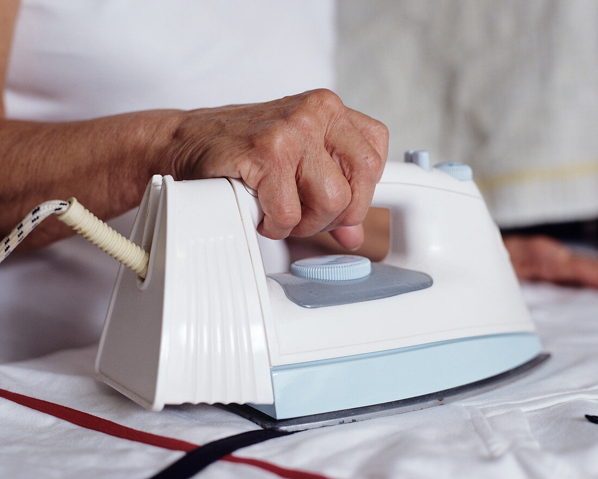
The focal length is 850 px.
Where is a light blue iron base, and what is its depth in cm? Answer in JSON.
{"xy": [394, 373], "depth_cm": 47.2}
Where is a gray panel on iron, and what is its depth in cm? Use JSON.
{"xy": [352, 287], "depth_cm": 49.9}
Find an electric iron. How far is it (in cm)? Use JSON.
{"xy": [318, 308], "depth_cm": 46.5}
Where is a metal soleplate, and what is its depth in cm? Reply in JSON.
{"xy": [386, 405], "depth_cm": 46.9}
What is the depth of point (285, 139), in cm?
47.0
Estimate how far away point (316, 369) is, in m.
0.449
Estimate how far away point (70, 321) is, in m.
0.659
